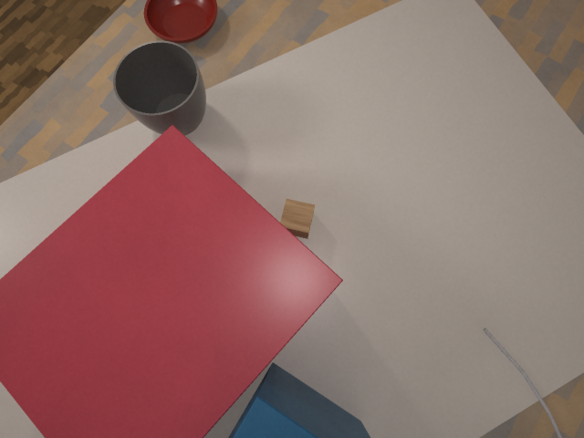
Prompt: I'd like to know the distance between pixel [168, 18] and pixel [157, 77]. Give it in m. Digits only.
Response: 0.100

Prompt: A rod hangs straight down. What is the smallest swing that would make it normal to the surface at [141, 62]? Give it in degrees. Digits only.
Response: 87

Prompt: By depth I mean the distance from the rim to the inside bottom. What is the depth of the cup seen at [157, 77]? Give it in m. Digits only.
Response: 0.064

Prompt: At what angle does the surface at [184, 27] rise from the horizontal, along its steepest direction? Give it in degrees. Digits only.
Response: 0

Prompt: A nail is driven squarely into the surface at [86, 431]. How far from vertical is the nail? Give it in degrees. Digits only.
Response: 0

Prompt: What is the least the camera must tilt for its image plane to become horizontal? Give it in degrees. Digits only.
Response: 14

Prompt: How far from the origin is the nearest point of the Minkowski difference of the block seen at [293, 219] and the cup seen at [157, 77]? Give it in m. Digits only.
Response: 0.122

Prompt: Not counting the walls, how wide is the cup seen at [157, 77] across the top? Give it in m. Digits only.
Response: 0.076

